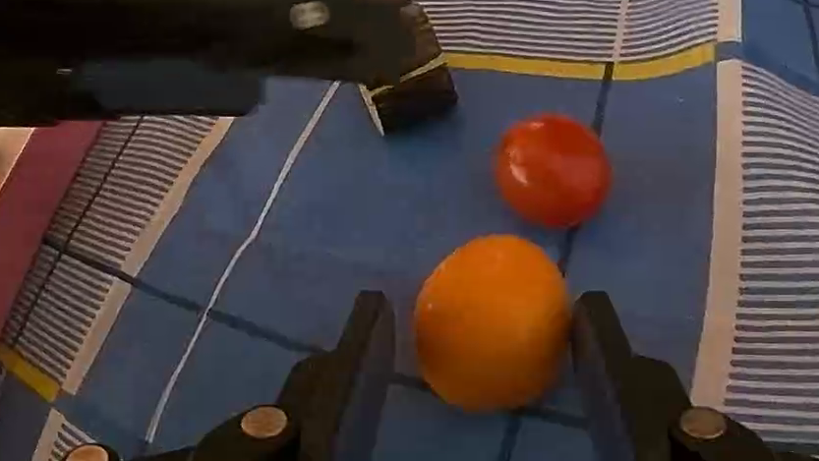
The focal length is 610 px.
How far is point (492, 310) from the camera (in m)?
0.12
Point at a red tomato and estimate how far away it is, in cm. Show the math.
Position in the image: (552, 163)
Edges: (500, 144), (604, 196)
Apparent size = sqrt((604 - 500)^2 + (196 - 144)^2) = 116 px
Actual size ≈ 2.9 cm
Depth = focal length * actual size / apparent size = 610 * 2.9 / 116 = 15.2 cm
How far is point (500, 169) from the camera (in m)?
0.15
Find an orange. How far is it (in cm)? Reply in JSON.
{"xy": [492, 318], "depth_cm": 11.6}
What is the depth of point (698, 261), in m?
0.14
